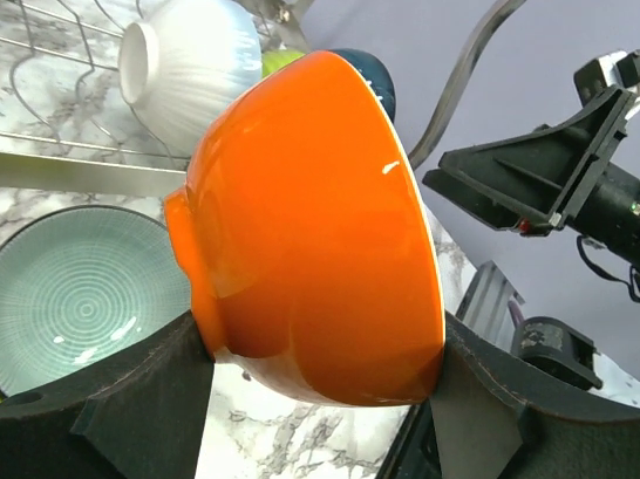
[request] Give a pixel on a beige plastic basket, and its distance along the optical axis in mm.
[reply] I can't find the beige plastic basket in this picture.
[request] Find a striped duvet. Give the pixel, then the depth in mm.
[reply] I'd need a view that shows the striped duvet, and this one doesn't.
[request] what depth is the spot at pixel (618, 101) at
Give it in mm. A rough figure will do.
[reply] 289 millimeters
